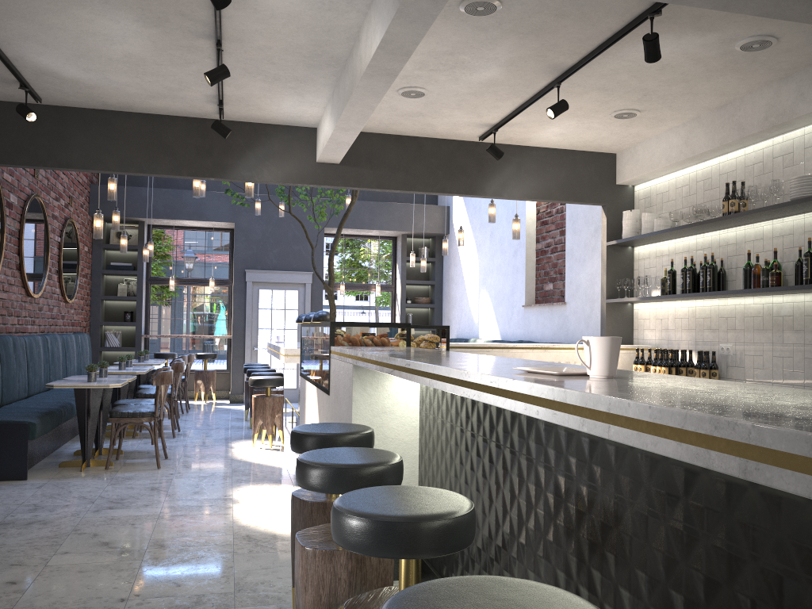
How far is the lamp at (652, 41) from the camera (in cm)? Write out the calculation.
Endpoints: (649, 15), (655, 62)
Actual span ≈ 25.7 cm
Apparent span = √((655 - 649)² + (62 - 15)²) = 47 px
Focal length ≈ 700 px
Depth = focal length · actual span / apparent span = 700 · 25.7 / 47 = 382.8 cm
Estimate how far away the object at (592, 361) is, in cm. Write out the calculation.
Endpoints: (516, 367), (617, 367)
Actual span ≈ 24.8 cm
Apparent span = 617 - 516 = 101 px
Depth = focal length · actual span / apparent span = 700 · 24.8 / 101 = 171.9 cm
